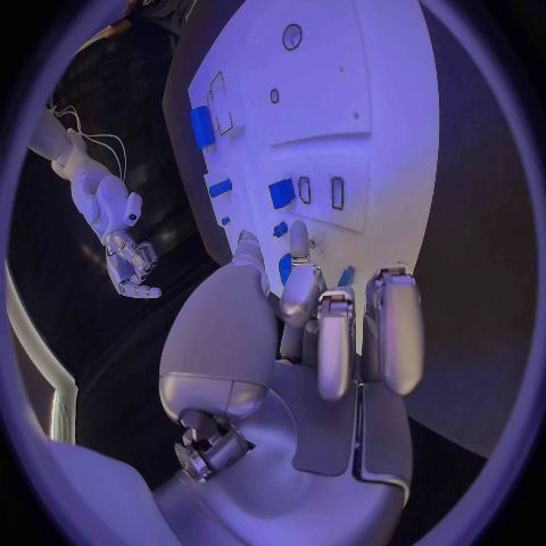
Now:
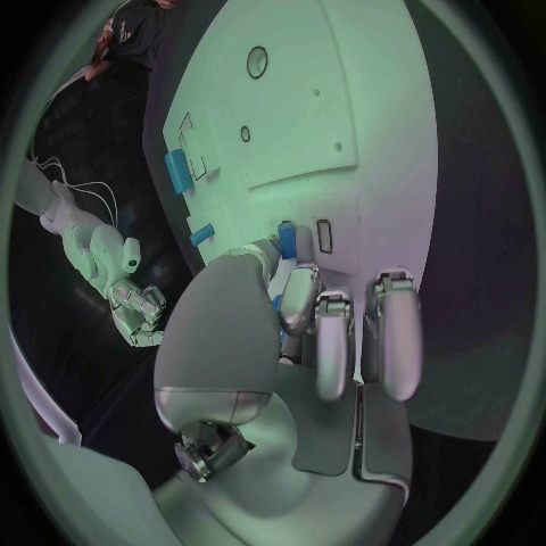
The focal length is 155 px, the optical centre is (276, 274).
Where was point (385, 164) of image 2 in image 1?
[394, 136]
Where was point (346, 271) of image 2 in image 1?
[354, 228]
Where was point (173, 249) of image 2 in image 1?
[183, 211]
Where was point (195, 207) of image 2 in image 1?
[214, 163]
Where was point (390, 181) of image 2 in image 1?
[398, 151]
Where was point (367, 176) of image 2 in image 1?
[379, 144]
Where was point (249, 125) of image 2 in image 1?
[279, 88]
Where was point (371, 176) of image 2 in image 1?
[381, 145]
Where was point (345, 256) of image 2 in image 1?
[354, 214]
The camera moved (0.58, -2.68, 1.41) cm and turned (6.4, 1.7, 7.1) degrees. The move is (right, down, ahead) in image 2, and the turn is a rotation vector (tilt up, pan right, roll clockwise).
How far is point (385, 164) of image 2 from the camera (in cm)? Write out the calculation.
Match in image 1: (394, 136)
Lens distortion: too large to triangulate
Estimated depth ≈ 7.3 cm
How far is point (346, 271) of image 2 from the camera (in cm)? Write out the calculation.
Match in image 1: (354, 228)
Lens distortion: too large to triangulate
Estimated depth ≈ 13.0 cm
